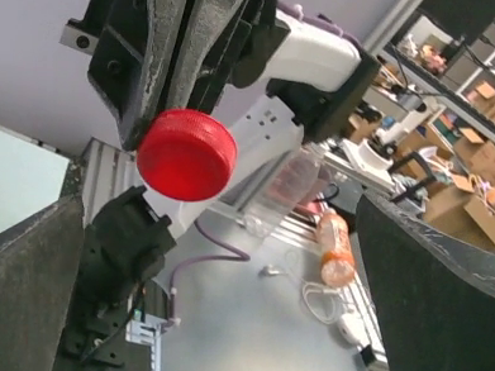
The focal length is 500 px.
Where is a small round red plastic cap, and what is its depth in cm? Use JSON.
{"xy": [187, 151], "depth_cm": 15.3}
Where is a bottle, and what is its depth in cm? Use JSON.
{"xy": [331, 231], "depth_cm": 98.7}
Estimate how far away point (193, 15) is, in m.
0.186
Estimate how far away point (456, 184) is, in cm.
365.4
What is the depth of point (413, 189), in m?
2.158
